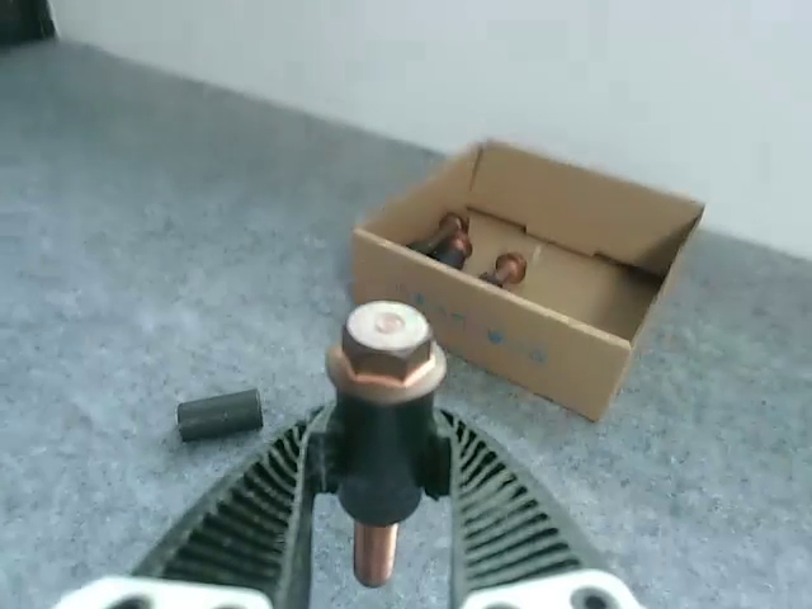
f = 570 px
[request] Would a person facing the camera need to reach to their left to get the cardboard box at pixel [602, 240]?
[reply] yes
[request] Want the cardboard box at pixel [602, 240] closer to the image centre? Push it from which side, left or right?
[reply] right
